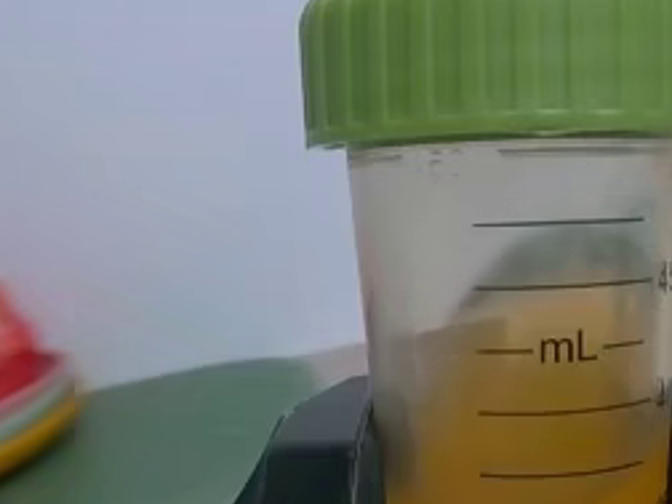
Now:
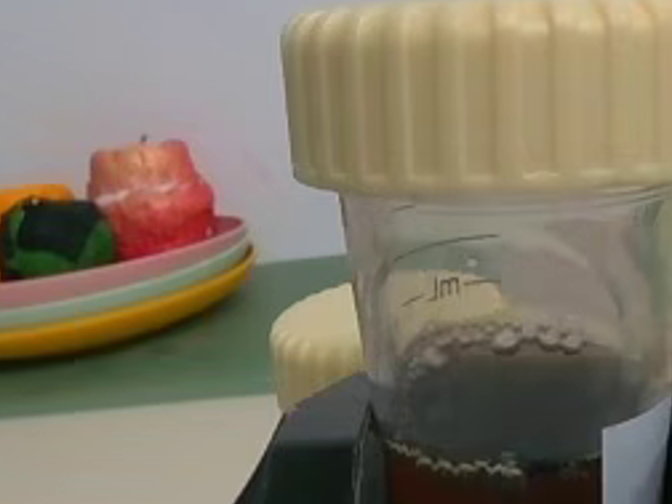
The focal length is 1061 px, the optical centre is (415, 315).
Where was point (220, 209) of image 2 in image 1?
[38, 349]
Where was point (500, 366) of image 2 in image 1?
moved
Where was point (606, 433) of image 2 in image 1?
moved
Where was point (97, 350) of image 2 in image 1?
out of view
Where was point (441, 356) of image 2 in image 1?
moved
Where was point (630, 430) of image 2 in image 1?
moved
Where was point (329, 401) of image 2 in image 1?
on the gripper
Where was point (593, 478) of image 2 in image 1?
moved
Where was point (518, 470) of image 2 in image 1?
moved
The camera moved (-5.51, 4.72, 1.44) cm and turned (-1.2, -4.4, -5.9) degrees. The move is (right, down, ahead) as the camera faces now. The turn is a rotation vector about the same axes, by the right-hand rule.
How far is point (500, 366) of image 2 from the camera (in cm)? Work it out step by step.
In image 1: it moved, so can't triangulate
Depth by eye ≈ 7.5 cm
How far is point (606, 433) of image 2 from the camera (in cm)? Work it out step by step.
In image 1: it moved, so can't triangulate
Depth by eye ≈ 7.6 cm
